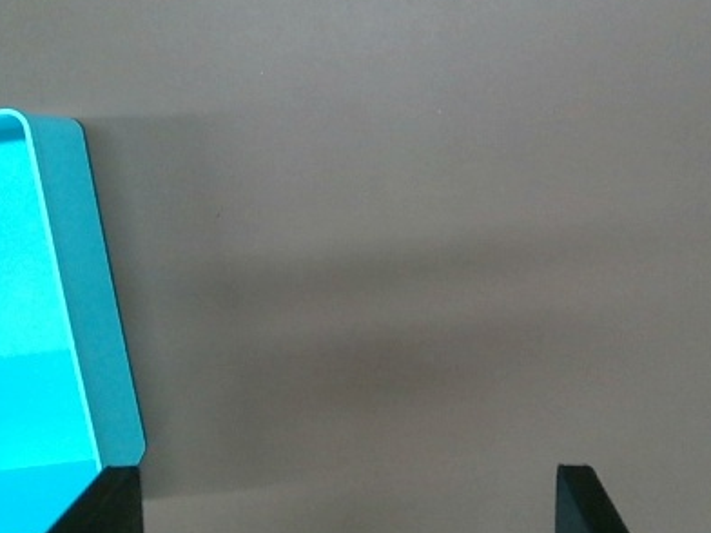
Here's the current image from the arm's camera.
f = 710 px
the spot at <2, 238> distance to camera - 607 millimetres.
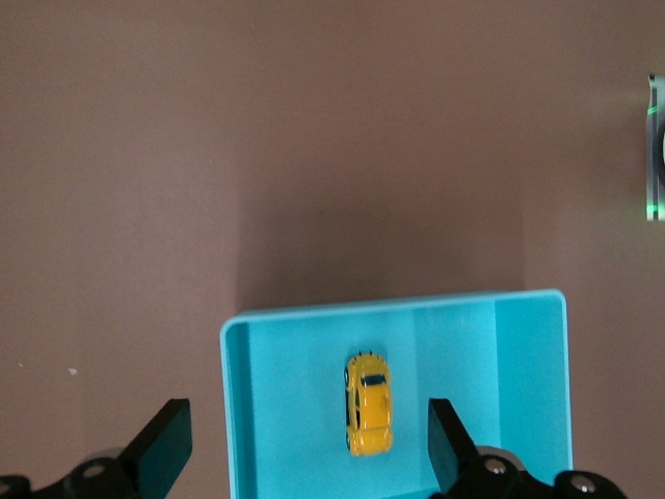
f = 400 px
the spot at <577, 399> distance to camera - 506 millimetres.
